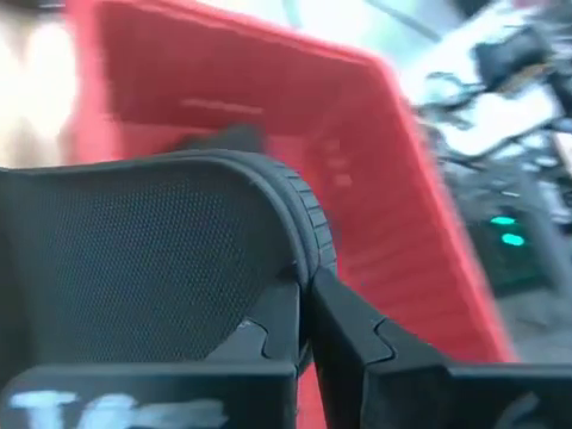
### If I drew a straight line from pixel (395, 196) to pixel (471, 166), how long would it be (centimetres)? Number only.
293.7

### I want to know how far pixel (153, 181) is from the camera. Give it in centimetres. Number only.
13.4

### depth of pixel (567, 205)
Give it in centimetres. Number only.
266.7

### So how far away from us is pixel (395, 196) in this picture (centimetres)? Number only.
56.6

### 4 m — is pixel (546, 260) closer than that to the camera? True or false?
true

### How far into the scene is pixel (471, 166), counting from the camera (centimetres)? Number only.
316.6

